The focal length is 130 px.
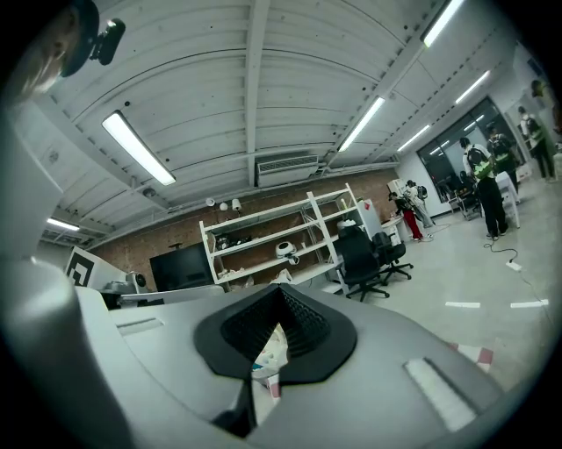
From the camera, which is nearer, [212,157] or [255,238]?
[212,157]

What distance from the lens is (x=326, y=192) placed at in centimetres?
332.0

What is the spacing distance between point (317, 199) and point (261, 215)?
1122mm

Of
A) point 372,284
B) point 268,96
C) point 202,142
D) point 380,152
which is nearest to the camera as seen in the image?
point 268,96

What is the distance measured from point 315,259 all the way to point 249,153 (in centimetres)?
241.3

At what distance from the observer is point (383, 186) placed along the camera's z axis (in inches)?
154.65

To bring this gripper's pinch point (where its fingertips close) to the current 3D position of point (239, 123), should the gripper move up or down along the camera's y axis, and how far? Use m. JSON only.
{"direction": "up", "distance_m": 1.338}

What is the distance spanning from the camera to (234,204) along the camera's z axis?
2215mm

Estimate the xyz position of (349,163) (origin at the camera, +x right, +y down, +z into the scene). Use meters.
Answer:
(2.204, -1.802, 3.817)

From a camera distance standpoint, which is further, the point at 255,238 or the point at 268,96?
the point at 255,238

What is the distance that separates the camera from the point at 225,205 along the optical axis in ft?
7.06

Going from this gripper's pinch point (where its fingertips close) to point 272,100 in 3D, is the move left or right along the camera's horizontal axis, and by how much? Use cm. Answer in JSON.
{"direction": "left", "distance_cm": 10.5}

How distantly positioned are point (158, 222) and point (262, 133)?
286.4 cm

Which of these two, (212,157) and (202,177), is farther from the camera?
(202,177)

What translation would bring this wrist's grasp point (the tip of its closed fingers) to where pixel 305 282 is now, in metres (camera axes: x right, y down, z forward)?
(0.493, 1.259, 2.448)

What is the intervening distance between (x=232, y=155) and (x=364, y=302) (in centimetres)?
304.4

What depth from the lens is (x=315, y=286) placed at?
2539 millimetres

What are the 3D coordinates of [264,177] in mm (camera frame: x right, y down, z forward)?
(-323, -805, 2473)

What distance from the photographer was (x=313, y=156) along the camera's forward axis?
2.51 meters

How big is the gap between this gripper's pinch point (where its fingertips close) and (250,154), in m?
2.10

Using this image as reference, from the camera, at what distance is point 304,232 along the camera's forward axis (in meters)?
2.88

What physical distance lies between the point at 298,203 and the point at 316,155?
3.652 feet

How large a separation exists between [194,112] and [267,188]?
201.7cm

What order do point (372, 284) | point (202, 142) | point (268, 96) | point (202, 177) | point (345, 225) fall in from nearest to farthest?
point (268, 96) < point (202, 142) < point (372, 284) < point (202, 177) < point (345, 225)

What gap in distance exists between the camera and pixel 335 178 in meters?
3.54

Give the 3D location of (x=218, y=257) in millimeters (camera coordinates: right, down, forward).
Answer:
(-1217, 734, 2354)

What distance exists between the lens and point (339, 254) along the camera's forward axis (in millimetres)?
2261
